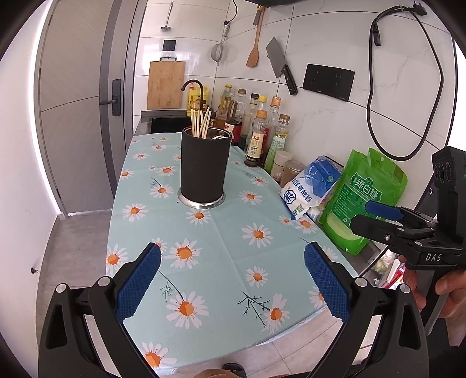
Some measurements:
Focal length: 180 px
The breadth of the black holder near 204,159 is about 0.097 metres.
The black holder near 204,159 lies at roughly 0.345 metres from the camera.
Along the camera's viewing axis, the cleaver near 280,67 is 0.512 metres out.
The estimated distance from the cleaver near 280,67 to the black holder near 204,159 is 0.477 metres.
The length of the black holder near 204,159 is about 0.181 metres.
